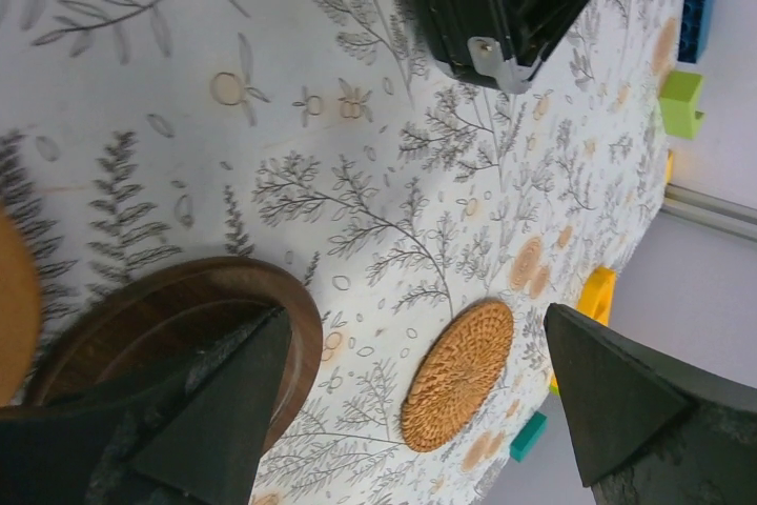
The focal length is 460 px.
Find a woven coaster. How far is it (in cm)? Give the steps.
Location: (458, 374)
Opposite edges: (408, 445), (505, 304)
Apparent size = sqrt((505 - 408)^2 + (445 - 304)^2) = 171 px
Real size ≈ 10.5 cm
Depth = focal length * real size / apparent size = 460 * 10.5 / 171 = 28.2 cm
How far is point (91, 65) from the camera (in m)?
0.09
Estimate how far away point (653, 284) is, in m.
0.53
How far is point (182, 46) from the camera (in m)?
0.10
